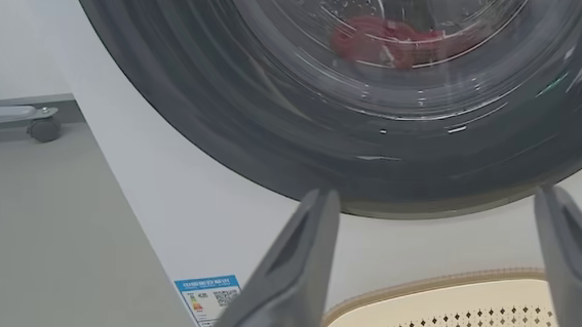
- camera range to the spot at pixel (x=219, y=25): 0.383 meters.
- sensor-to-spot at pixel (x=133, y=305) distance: 0.733 meters.
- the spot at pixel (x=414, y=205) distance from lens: 0.414 meters.
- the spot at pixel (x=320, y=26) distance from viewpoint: 0.456 meters.
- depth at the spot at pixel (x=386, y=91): 0.424 meters.
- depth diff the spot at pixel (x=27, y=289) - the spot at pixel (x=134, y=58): 0.442 meters.
